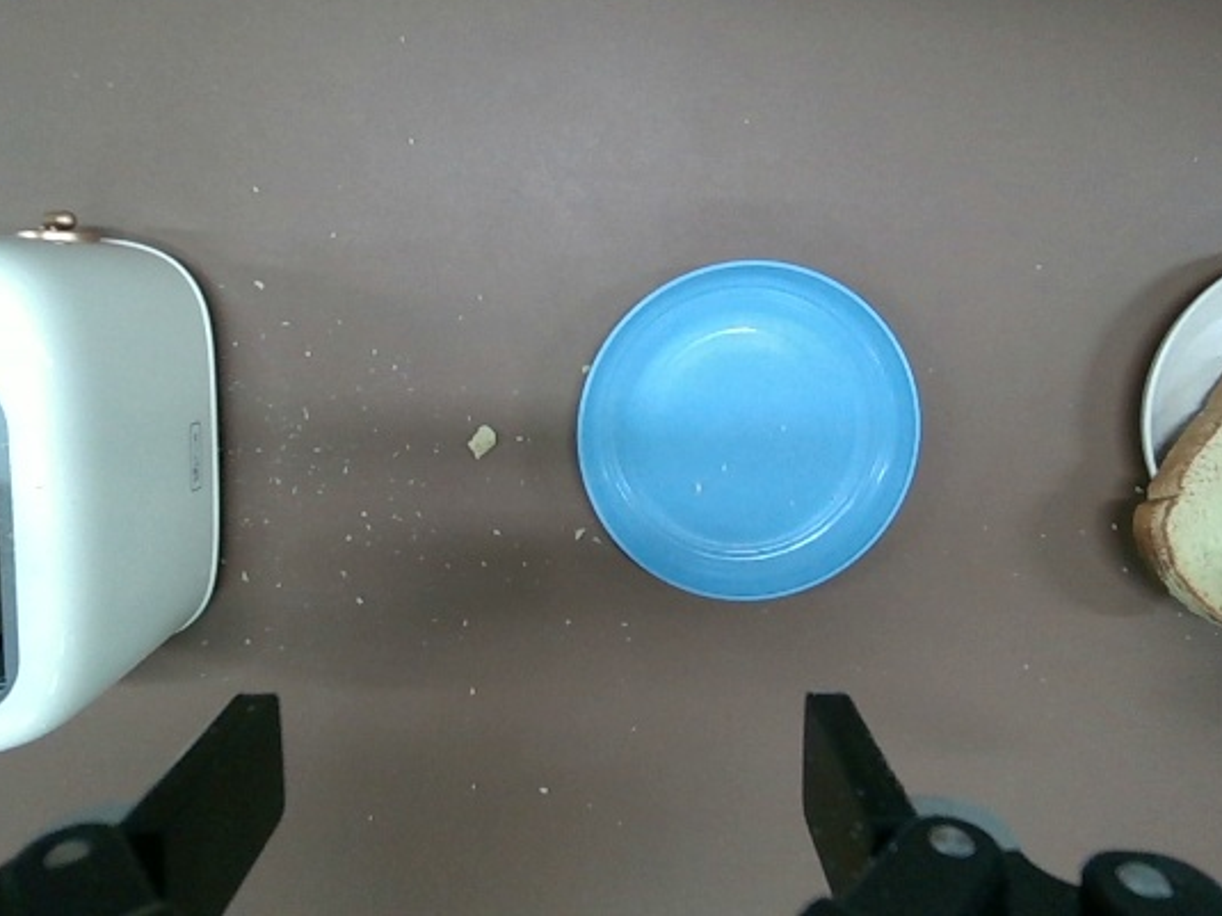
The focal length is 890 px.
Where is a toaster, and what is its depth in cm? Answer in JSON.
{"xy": [42, 396], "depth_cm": 35.7}
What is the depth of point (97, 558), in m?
0.383
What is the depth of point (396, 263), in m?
0.514
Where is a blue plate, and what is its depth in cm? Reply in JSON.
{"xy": [748, 412], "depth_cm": 52.4}
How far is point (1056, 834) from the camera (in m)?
0.571
